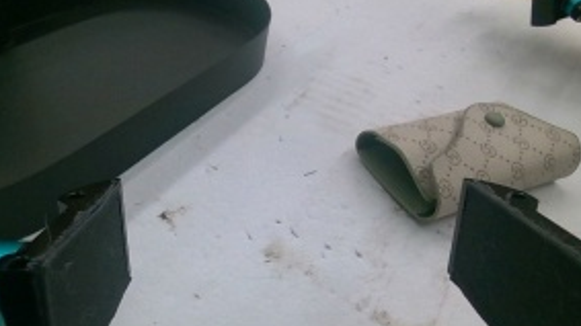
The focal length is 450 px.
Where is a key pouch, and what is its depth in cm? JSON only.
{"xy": [491, 144], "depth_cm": 22.6}
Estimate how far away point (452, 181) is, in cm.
20.8
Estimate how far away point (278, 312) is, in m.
0.175
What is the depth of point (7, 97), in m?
0.249
